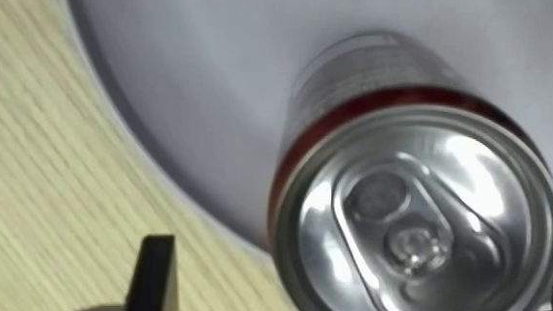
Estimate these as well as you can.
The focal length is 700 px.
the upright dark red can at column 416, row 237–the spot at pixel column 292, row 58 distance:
4.2 inches
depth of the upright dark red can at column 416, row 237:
5.3 inches
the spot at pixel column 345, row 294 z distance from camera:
5.5 inches
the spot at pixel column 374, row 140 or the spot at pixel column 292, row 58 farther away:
The spot at pixel column 292, row 58
